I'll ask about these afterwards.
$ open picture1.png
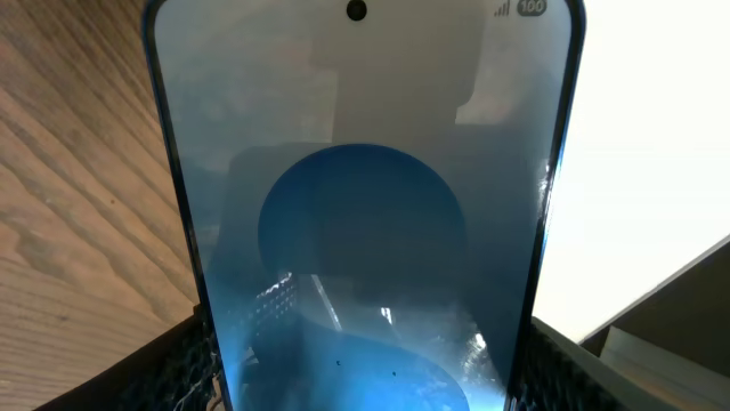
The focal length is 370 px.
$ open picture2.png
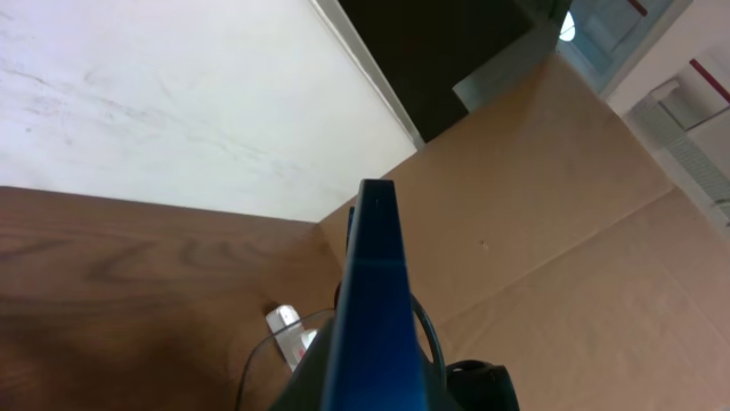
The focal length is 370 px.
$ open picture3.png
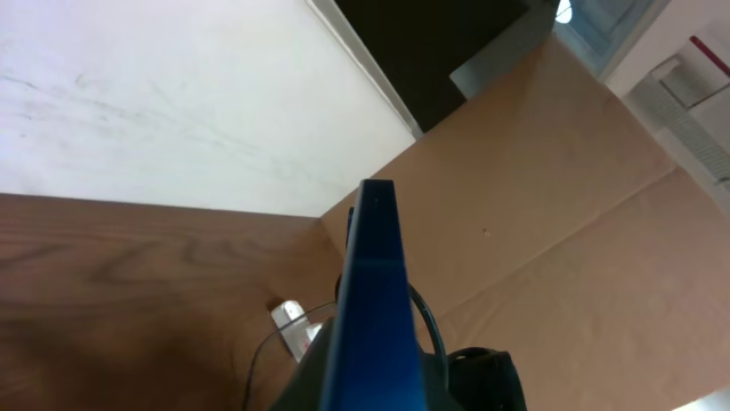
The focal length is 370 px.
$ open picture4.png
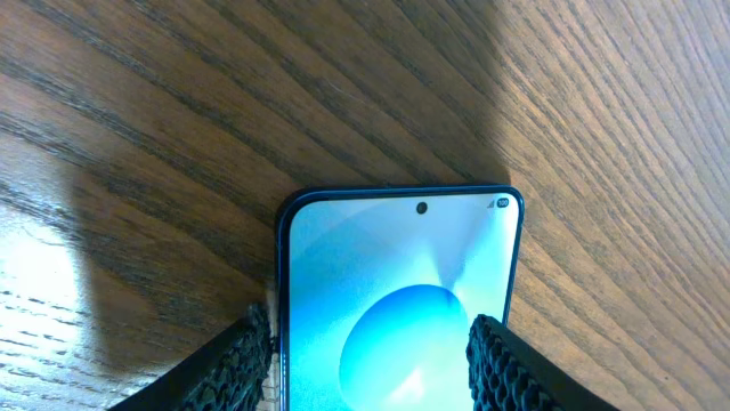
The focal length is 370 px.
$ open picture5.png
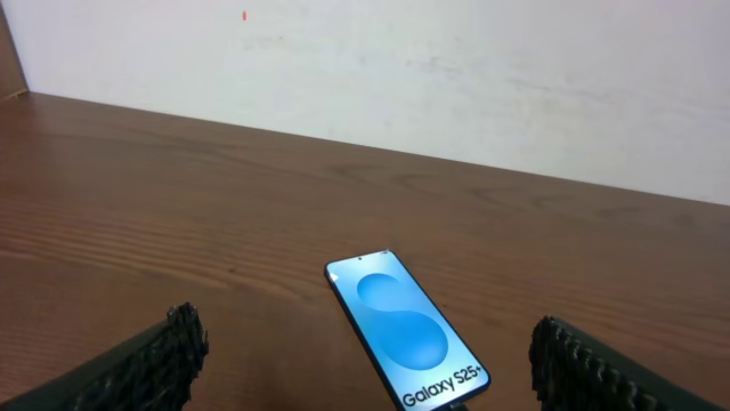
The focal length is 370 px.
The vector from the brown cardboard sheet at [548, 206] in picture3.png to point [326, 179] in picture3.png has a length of 20.2 inches.
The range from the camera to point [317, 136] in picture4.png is 3.7 inches.
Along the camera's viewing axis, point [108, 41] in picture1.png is 6.4 inches out.
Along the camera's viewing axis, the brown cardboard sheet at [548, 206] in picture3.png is 33.2 inches out.
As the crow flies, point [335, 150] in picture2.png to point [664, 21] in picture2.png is 69.5 inches.
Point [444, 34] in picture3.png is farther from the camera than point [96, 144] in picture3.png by 17.5 inches.
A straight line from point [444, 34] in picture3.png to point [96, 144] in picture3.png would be 28.2 inches long.
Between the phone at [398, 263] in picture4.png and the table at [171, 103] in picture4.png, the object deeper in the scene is the phone.
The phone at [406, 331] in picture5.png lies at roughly 11.6 inches from the camera.
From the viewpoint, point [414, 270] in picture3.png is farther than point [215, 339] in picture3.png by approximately 18.4 inches.
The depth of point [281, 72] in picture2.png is 17.7 inches.
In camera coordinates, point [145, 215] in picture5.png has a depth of 14.9 inches.
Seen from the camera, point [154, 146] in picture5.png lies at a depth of 19.8 inches.
